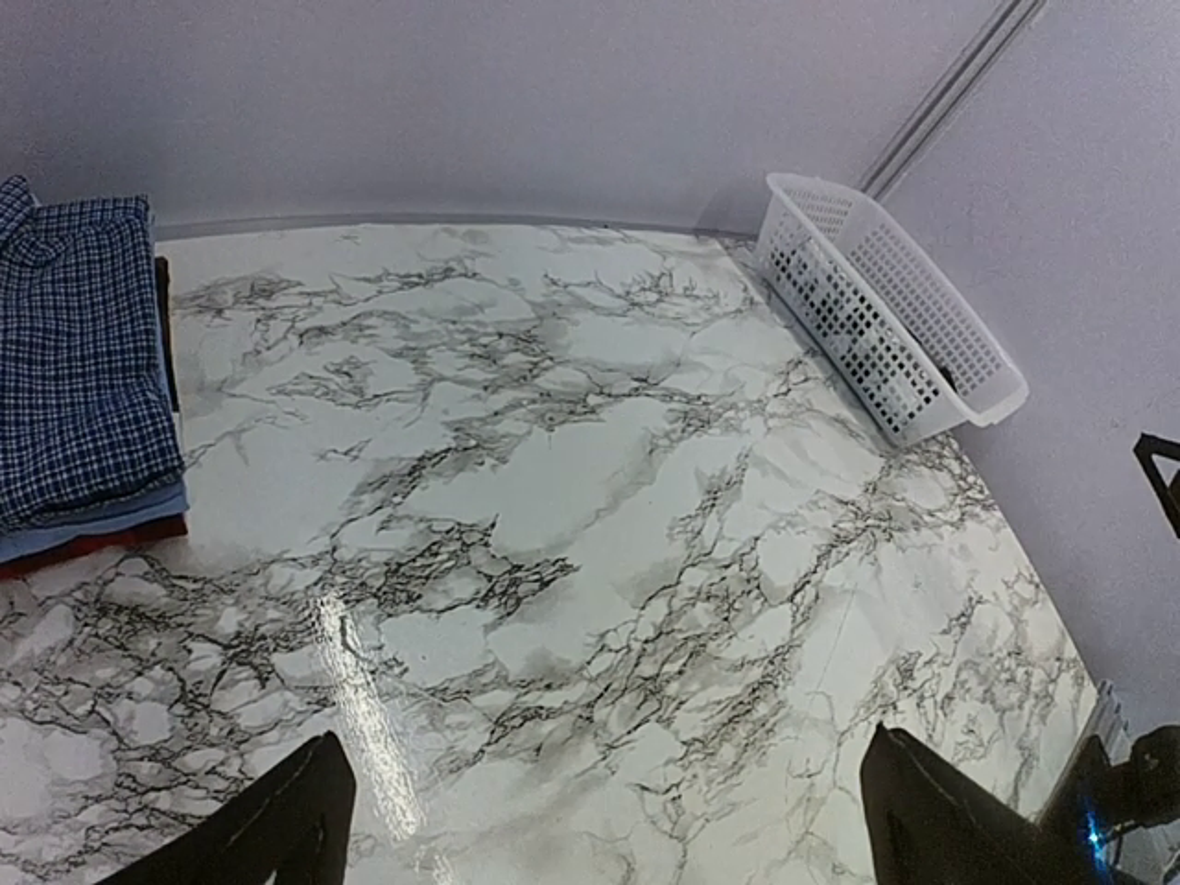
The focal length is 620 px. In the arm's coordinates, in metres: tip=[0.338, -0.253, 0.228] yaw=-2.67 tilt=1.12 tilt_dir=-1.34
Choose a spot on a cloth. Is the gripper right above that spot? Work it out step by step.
Cloth: at (87, 434)
Going straight down, the gripper lands at: (414, 818)
Offset right in the picture ≈ -0.179 m
Offset up in the picture ≈ 0.117 m
Picture right, in the arm's axes = (cos(yaw), sin(yaw)) = (cos(-2.67), sin(-2.67)) = (-0.891, -0.454)
Picture up, in the arm's axes = (-sin(yaw), cos(yaw)) = (0.454, -0.891)
Move = offset right × picture right + offset up × picture up = -0.179 × (-0.891, -0.454) + 0.117 × (0.454, -0.891) = (0.213, -0.023) m
Target = tip + move = (0.338, -0.253) + (0.213, -0.023) = (0.551, -0.276) m
Length of the move = √(0.213² + (-0.023)²) = 0.214 m
Lined up (within 0.02 m)? 0.214 ≥ 0.02, so no
